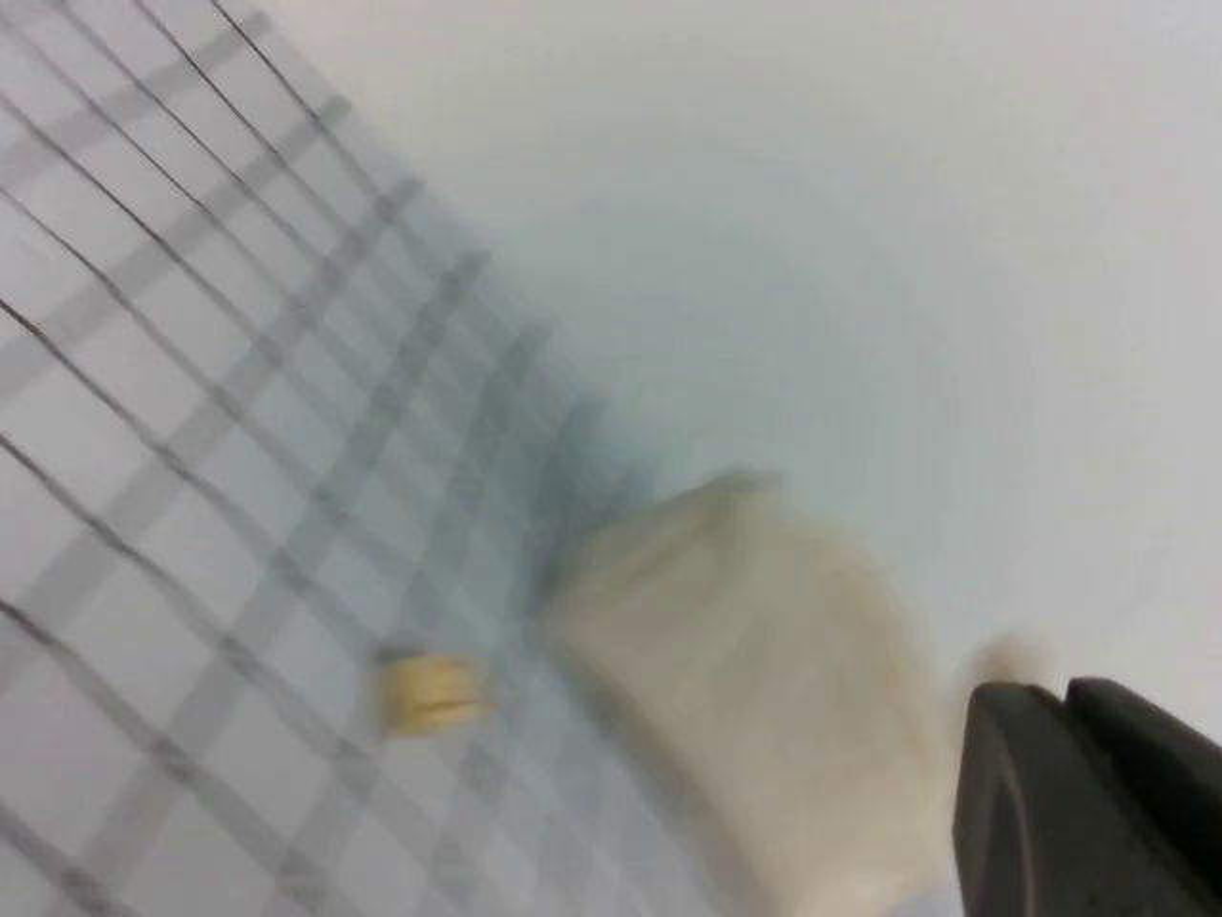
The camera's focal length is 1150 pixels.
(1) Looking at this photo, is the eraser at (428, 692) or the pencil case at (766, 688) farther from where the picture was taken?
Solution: the pencil case
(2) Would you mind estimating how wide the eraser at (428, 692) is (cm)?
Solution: ~2.6 centimetres
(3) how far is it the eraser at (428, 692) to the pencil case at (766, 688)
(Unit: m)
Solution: ~0.156 metres
